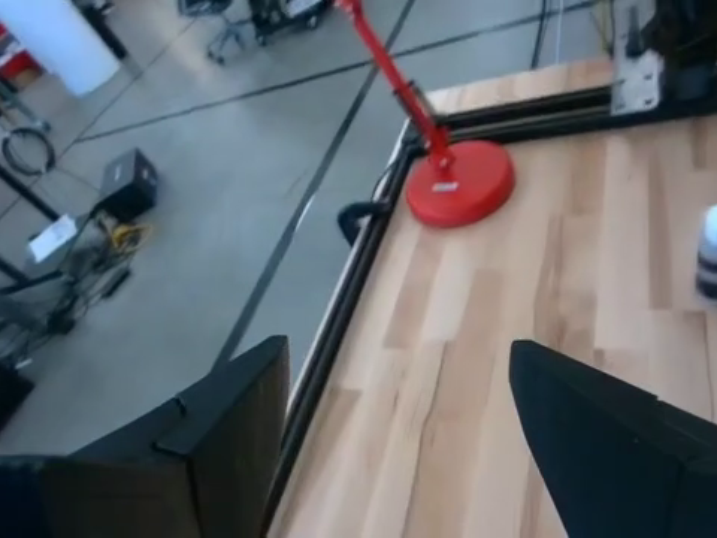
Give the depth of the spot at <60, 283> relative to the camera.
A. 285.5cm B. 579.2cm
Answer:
A.
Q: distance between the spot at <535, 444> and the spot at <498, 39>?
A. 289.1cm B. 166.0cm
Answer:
A.
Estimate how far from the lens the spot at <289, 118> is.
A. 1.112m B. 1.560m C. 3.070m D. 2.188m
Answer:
C.
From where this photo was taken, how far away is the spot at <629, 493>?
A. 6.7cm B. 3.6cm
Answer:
A.
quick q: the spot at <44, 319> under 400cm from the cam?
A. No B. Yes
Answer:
B.
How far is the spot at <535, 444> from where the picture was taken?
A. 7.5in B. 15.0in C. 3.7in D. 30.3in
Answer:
C.
